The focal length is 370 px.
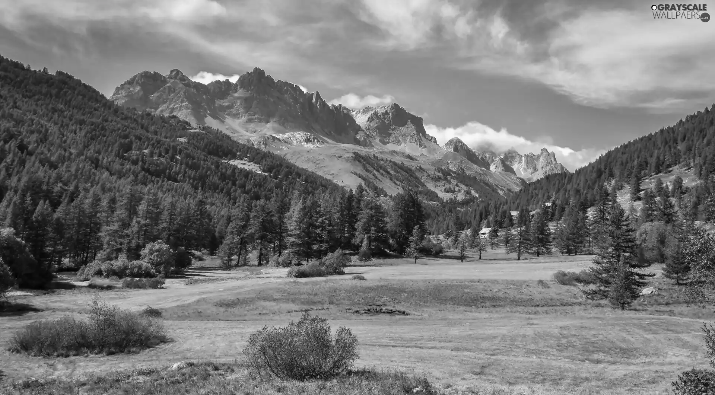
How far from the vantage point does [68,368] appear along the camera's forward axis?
51.2ft

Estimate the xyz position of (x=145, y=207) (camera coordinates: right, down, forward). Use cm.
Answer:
(-3621, 178, 6372)

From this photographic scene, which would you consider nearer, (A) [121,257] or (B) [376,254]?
(A) [121,257]

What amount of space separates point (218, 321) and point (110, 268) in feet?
98.4

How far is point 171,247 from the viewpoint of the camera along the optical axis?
64375 millimetres

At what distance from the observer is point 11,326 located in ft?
69.4

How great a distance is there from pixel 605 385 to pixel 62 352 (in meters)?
24.2

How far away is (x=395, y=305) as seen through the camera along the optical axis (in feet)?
117

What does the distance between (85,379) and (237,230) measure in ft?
210

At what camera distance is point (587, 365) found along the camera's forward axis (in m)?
19.2

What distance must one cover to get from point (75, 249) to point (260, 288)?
153ft

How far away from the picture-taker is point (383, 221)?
249 ft

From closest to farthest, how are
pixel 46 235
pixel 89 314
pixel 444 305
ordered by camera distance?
pixel 89 314, pixel 444 305, pixel 46 235

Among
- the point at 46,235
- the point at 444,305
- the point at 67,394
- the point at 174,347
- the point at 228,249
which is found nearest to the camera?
the point at 67,394

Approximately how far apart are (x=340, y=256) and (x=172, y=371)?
4349 cm

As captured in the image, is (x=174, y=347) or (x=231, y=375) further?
(x=174, y=347)

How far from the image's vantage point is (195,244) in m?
76.9

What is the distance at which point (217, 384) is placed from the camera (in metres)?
13.6

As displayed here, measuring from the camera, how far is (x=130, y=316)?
20031mm

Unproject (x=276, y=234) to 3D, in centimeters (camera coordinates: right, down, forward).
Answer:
(-1647, 753, 7625)

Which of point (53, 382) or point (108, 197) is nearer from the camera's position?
point (53, 382)

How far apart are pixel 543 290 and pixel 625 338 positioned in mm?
18524

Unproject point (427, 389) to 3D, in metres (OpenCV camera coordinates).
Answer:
(2.47, 6.79, 13.22)
